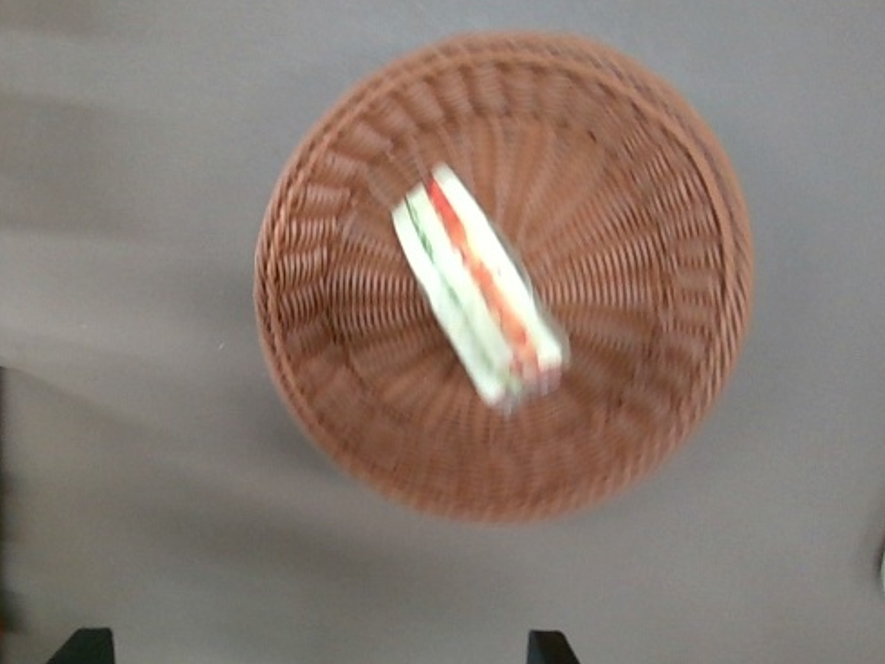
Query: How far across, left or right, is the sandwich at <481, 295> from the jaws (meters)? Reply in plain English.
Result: 0.068 meters to the right, approximately.
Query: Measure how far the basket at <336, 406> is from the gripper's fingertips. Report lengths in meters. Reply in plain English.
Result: I'd put it at 0.316 meters.
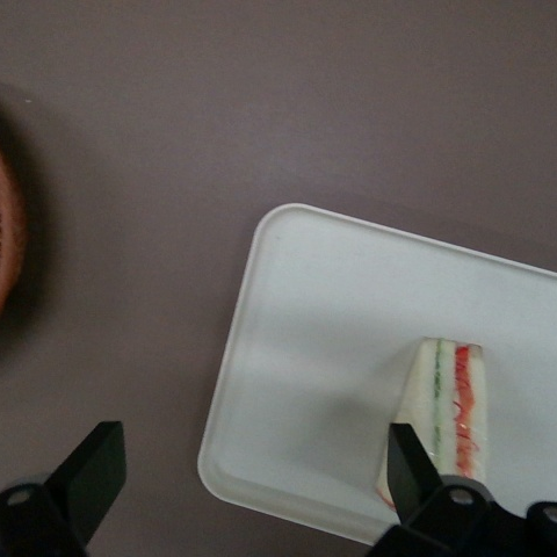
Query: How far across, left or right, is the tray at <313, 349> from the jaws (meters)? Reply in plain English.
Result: 0.031 meters to the right, approximately.
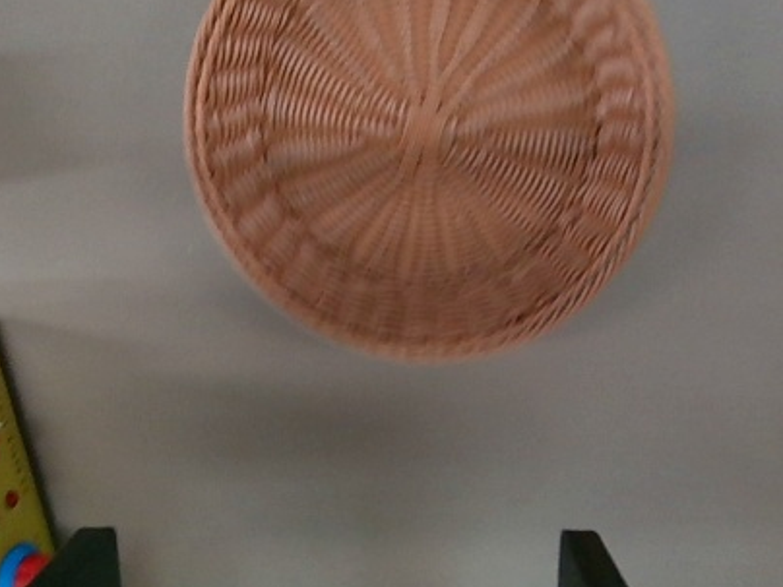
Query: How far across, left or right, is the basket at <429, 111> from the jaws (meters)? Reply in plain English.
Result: 0.033 meters to the right, approximately.
